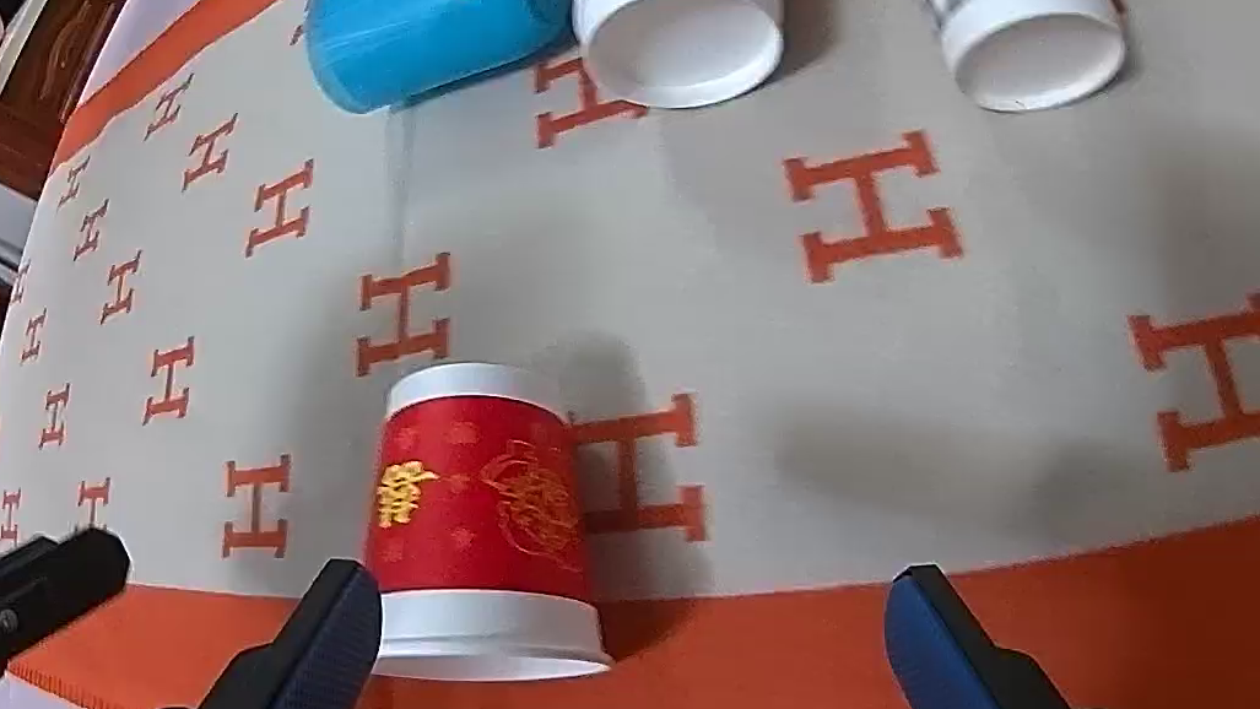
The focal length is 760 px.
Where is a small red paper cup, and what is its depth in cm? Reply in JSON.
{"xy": [477, 567], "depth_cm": 17.0}
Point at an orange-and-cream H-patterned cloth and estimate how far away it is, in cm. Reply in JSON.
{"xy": [1207, 362], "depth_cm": 16.0}
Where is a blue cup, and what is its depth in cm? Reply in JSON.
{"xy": [464, 1], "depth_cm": 25.3}
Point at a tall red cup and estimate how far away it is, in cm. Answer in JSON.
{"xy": [675, 12], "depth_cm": 20.7}
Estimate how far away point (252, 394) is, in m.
0.31
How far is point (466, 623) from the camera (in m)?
0.16
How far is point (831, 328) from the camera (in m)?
0.21
